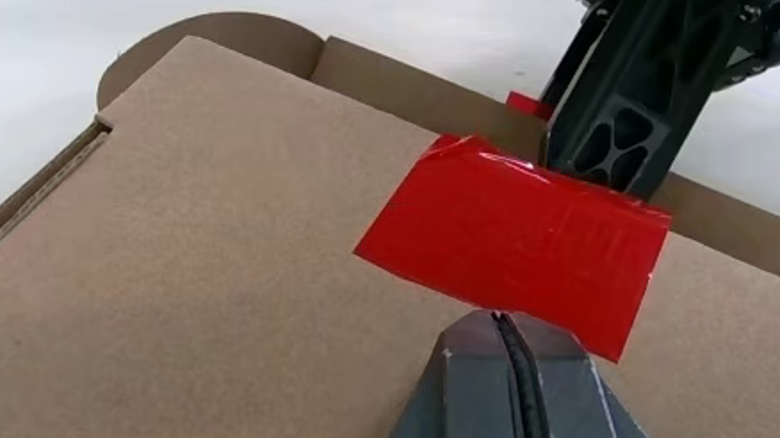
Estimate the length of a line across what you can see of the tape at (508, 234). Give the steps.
Real span: about 4.4 cm
Edge pixels: (395, 190), (645, 289)
Apparent span = sqrt((645 - 395)^2 + (289 - 190)^2) = 269 px
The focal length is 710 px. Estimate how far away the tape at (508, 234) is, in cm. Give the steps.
Depth = focal length * real span / apparent span = 710 * 4.4 / 269 = 11.6 cm
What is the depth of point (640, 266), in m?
0.115
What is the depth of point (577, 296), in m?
0.111
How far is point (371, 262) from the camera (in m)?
0.110
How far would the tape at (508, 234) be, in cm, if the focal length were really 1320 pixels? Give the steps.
Depth = focal length * real span / apparent span = 1320 * 4.4 / 269 = 21.6 cm
